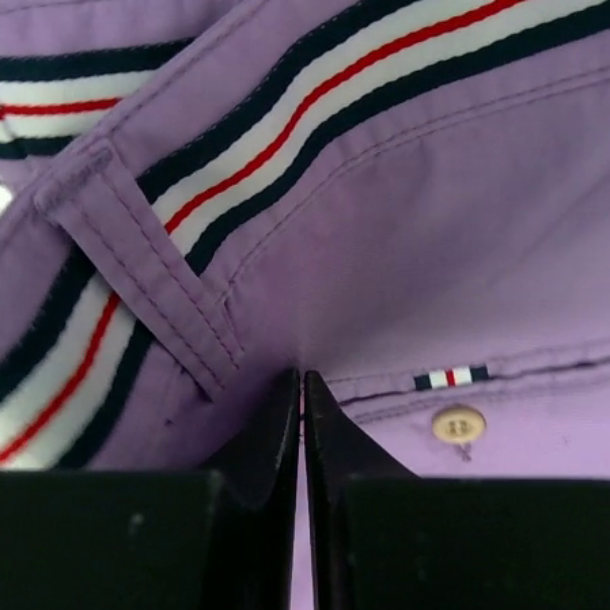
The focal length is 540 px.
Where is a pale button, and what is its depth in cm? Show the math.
Location: (459, 425)
Opposite edges: (432, 425), (485, 425)
Size in the image = 485 − 432 = 53 px
Physical size ≈ 1.6 cm
Distance from the camera = focal length × physical size ÷ size in the image = 540 × 1.6 ÷ 53 = 16.3 cm
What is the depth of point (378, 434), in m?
0.159
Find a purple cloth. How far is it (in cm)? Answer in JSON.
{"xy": [507, 197], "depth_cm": 12.9}
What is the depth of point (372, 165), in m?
0.126
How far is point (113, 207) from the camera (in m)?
0.095
